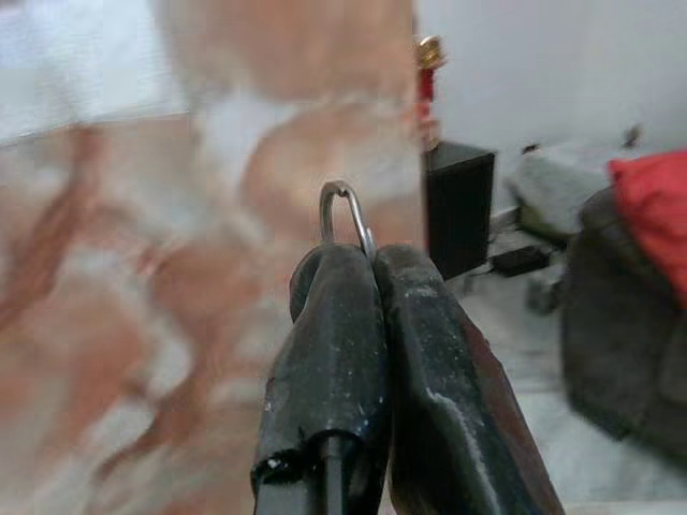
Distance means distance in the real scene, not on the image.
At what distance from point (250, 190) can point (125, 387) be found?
10.2cm

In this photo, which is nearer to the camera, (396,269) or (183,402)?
(396,269)

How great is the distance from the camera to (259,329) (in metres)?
0.21

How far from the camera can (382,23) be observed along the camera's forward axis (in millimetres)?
194

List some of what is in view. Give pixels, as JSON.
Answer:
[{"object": "key ring", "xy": [347, 216]}]

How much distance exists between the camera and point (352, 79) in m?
0.20

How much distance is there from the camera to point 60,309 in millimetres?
164

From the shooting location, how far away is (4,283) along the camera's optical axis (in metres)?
0.15

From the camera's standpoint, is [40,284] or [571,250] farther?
[571,250]

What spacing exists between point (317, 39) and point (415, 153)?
7.7cm

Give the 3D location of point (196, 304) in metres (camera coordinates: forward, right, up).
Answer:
(0.191, -0.065, -0.024)

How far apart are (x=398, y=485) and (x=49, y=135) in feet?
0.51

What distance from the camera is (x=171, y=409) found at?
0.20 meters

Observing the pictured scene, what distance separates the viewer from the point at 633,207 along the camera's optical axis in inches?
29.79

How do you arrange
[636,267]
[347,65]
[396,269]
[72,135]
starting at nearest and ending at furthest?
1. [396,269]
2. [72,135]
3. [347,65]
4. [636,267]

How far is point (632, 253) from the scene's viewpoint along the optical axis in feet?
2.57

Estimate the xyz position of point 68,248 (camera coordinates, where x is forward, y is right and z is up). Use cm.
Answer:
(15.9, -10.2, 0.0)

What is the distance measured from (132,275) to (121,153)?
0.05 meters
